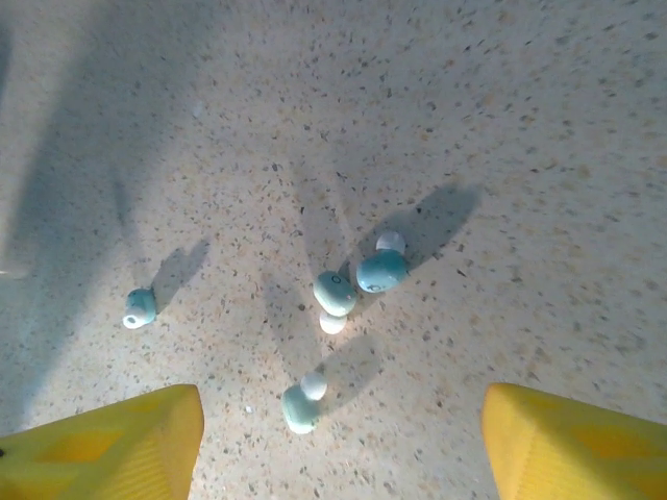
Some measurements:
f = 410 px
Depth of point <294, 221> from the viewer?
20.6 centimetres
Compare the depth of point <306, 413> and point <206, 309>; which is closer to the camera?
point <306, 413>
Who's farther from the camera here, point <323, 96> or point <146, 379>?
point <146, 379>
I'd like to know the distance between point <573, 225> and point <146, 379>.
24.3 centimetres
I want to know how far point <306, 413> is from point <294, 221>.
9.1 centimetres
